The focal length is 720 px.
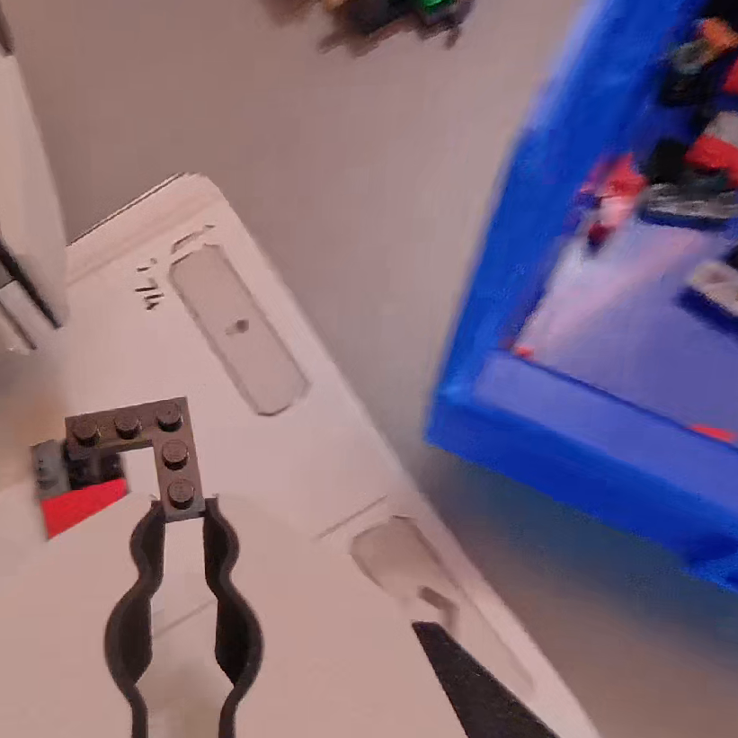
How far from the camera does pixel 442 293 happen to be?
0.22 metres

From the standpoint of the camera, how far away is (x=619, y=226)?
232mm

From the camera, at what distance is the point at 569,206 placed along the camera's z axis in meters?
0.19

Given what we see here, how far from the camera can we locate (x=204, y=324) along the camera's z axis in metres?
0.21

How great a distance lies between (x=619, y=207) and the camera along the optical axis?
9.05 inches

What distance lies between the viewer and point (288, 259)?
224 millimetres
